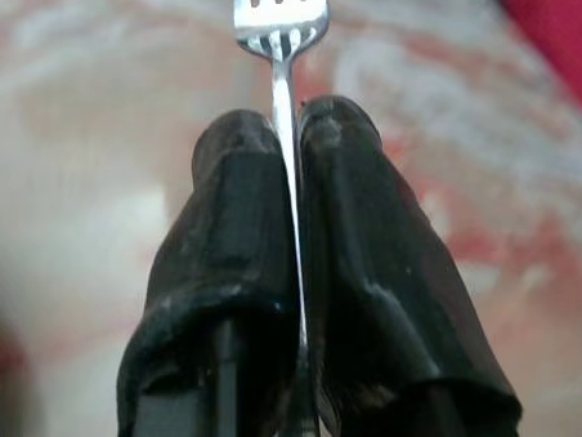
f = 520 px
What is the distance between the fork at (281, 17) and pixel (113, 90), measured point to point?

146mm

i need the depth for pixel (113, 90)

239mm

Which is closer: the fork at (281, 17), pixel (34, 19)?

The fork at (281, 17)

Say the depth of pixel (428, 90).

283mm

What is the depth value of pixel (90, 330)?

167mm

